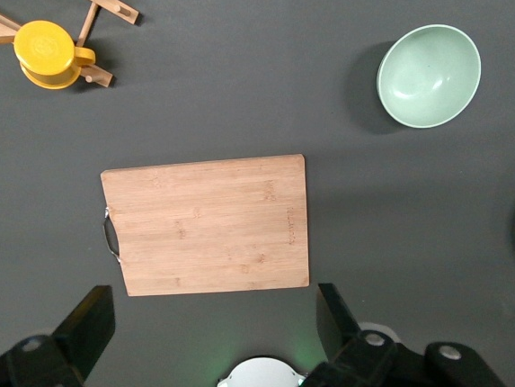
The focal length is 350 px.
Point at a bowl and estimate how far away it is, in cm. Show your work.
Pixel: (430, 71)
Edges: (396, 42), (462, 109)
Apparent span = √((462 - 396)² + (109 - 42)²) = 94 px
Physical span ≈ 13.1 cm
Distance from the camera = focal length × physical span / apparent span = 350 × 13.1 / 94 = 48.8 cm
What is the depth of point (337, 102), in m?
0.532
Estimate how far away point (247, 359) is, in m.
0.683
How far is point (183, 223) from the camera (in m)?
0.588
